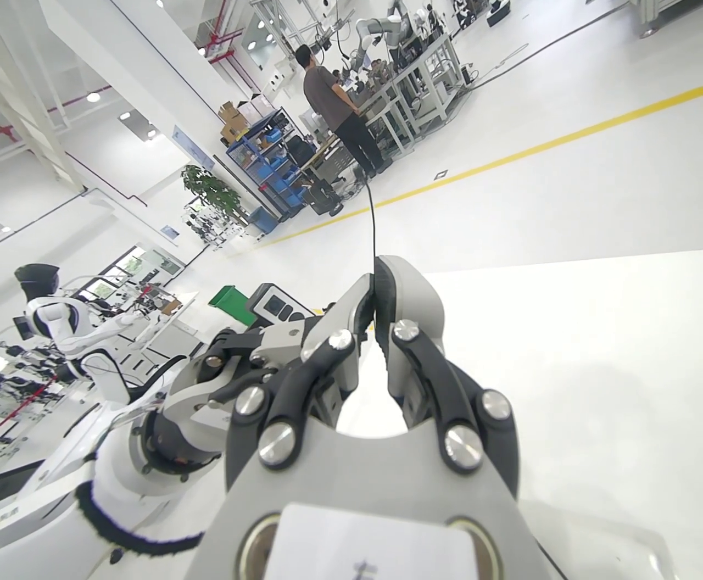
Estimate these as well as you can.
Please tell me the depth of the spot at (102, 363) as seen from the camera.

Around 1.90 meters

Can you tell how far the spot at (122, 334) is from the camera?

Around 2.09 meters

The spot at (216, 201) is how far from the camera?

Around 5.01 meters

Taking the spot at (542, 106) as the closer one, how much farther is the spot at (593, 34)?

Around 0.33 meters

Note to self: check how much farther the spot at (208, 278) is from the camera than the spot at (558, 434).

Around 4.47 meters

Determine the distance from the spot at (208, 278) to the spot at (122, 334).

Around 2.82 meters

